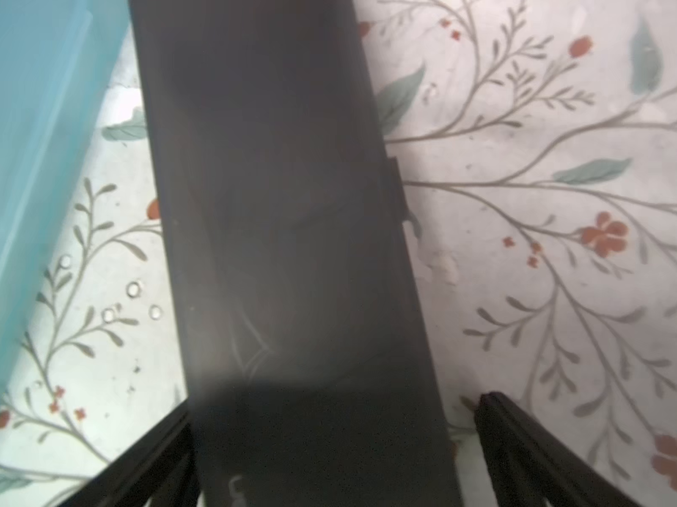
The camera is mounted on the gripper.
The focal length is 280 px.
The table at (560, 286) has a depth from the camera of 100 millimeters.
From the lens, pixel (158, 352) is about 108 millimeters away.
Pixel (549, 192) sits 102 millimeters from the camera.
From where the picture was taken, pixel (23, 70) is about 121 millimeters away.
